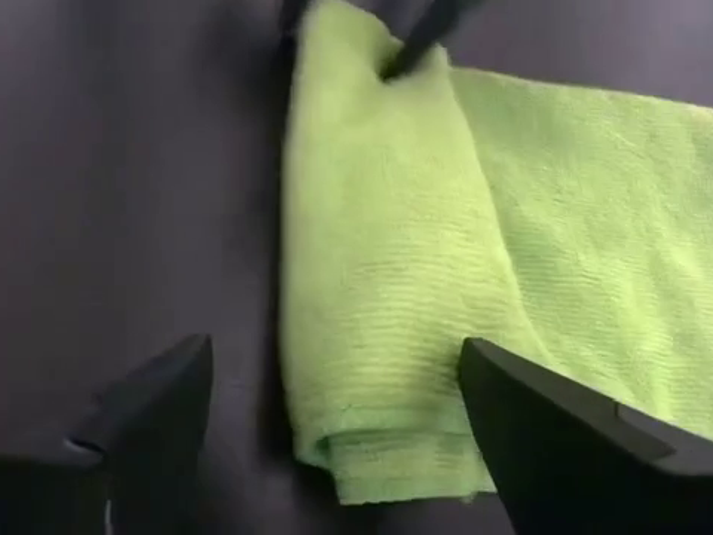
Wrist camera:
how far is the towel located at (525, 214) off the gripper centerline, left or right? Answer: 6.9 cm right, approximately.
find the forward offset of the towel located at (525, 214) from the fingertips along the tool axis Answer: The towel located at (525, 214) is 6.7 cm ahead.
